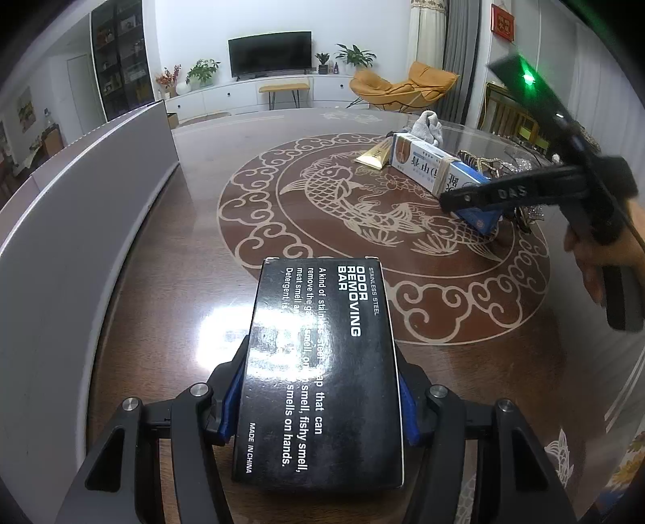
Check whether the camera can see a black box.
Yes.
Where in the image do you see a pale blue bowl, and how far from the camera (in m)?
I don't see any pale blue bowl in this image.
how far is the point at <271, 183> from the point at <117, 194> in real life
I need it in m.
0.153 m.
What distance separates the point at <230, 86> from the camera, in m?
2.008 m.
